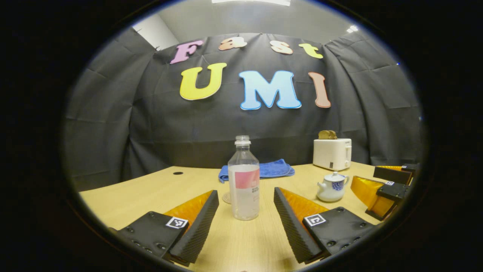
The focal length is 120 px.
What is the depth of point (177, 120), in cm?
68.8
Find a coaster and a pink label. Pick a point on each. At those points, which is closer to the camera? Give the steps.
Coaster: at (227, 198), depth ≈ 33.1 cm
Pink label: at (247, 178), depth ≈ 20.9 cm
Compare the depths: 20.9 < 33.1
Closer to the camera: pink label
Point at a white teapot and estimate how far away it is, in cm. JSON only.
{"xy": [331, 192], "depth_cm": 21.5}
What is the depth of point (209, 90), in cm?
69.4
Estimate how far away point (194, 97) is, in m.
0.693
